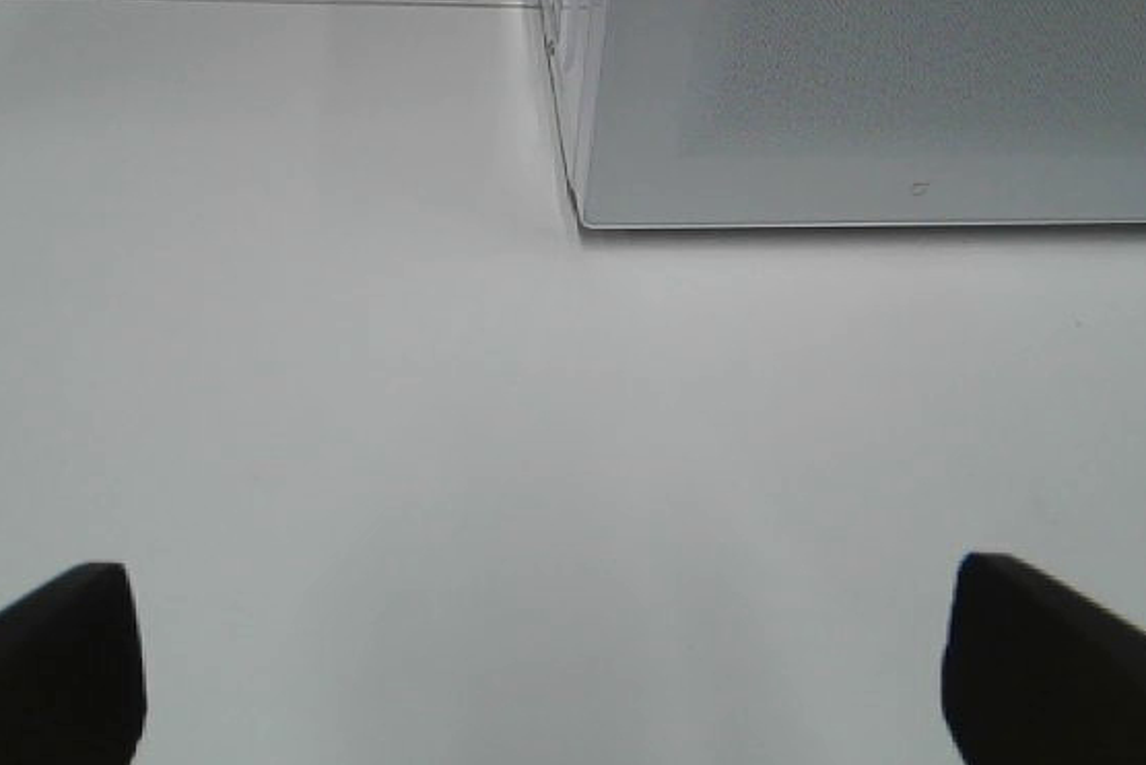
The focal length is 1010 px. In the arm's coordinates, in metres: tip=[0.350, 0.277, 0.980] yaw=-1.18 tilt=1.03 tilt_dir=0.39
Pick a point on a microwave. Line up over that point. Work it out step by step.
Microwave: pixel (881, 71)
Going straight down, the gripper lands: below the image
Gap right in the image ≈ 0.162 m
Gap up in the image ≈ 0.355 m
Image right, in the arm's axes = (cos(yaw), sin(yaw)) = (cos(-1.18), sin(-1.18)) = (0.381, -0.925)
Image up, in the arm's axes = (-sin(yaw), cos(yaw)) = (0.925, 0.381)
Move = gap right × image right + gap up × image up = 0.162 × (0.381, -0.925) + 0.355 × (0.925, 0.381) = (0.390, -0.015) m
Target = tip + move = (0.350, 0.277) + (0.390, -0.015) = (0.740, 0.262) m
Distance to move = √(0.390² + (-0.015)²) = 0.390 m
Already lined up (within 0.02 m)? 0.390 ≥ 0.02, so no
